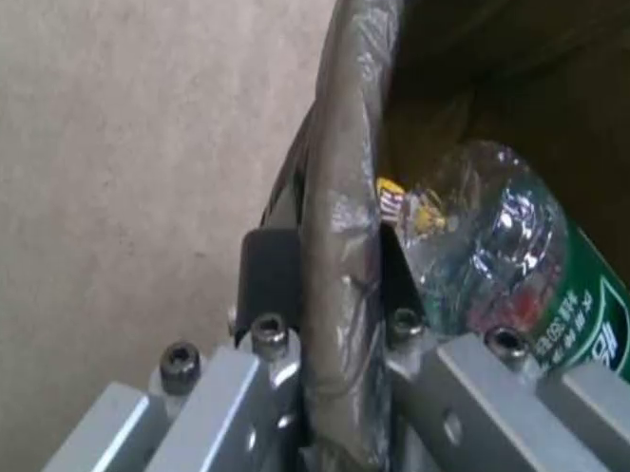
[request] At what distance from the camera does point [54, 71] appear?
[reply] Around 51.0 cm
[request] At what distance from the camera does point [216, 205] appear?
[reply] Around 51.4 cm
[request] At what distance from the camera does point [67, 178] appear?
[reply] Around 47.9 cm
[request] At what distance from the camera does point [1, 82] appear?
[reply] Around 48.9 cm
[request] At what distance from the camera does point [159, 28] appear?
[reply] Around 56.6 cm
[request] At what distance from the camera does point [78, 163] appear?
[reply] Around 48.6 cm
